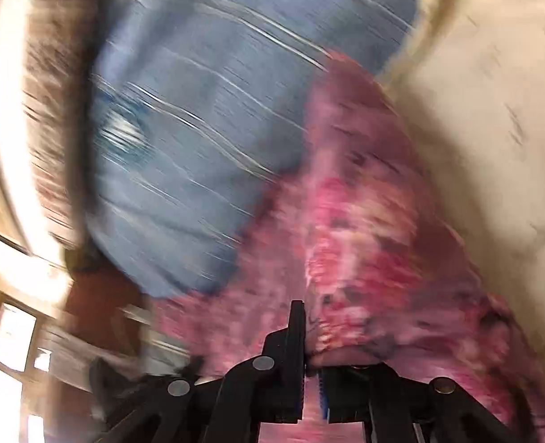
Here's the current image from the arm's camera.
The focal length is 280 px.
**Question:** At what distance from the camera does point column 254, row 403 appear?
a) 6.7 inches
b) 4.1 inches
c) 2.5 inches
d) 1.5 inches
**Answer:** c

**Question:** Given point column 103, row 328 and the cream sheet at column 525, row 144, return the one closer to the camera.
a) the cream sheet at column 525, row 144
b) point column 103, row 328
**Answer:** a

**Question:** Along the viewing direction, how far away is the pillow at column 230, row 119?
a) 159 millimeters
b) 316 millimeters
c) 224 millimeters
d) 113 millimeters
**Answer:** b

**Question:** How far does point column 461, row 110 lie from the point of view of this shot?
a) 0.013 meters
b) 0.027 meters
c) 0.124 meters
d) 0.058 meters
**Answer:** c

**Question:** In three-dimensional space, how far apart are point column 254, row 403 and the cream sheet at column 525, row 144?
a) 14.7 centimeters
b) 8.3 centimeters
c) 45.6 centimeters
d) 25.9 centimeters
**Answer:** a

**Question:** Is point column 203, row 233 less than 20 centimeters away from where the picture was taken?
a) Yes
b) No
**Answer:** b

